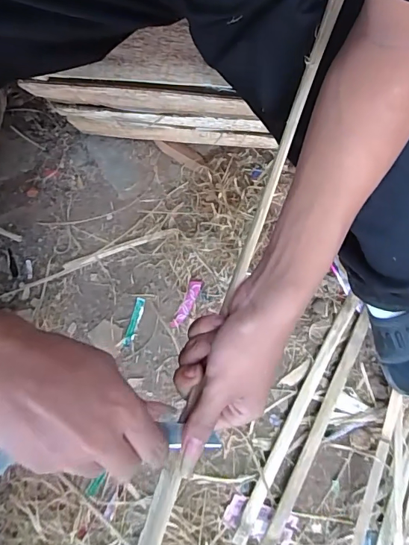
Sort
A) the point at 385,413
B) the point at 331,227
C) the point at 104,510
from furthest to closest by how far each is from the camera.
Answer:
the point at 104,510, the point at 385,413, the point at 331,227

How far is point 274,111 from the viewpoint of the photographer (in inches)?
16.01

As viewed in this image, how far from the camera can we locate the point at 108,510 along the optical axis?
89.9 centimetres

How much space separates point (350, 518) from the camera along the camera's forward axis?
2.837 ft

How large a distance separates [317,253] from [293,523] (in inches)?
28.01

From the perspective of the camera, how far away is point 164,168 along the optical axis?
0.821 m

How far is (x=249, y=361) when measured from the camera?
1.072ft

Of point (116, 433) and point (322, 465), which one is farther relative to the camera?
point (322, 465)

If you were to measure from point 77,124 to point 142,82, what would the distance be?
260mm

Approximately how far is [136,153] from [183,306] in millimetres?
308

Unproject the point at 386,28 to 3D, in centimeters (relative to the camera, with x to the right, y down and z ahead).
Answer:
(12.9, -17.2, 25.6)

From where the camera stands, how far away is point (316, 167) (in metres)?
0.313

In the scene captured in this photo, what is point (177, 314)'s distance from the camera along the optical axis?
0.856 metres

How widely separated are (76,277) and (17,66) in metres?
0.547

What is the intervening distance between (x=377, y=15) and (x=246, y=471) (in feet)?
2.575

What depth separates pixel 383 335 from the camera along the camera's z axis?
2.458 feet

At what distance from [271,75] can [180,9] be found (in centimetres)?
11.1

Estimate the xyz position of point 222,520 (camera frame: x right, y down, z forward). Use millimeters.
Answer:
(38, 392, 875)

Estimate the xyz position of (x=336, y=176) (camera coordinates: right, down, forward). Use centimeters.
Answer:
(10.0, -7.5, 30.6)

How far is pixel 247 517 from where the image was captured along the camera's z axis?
858mm

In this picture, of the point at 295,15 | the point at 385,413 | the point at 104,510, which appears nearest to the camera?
the point at 295,15

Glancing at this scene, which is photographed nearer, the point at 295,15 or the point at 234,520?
the point at 295,15

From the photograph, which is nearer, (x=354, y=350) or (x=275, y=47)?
(x=275, y=47)
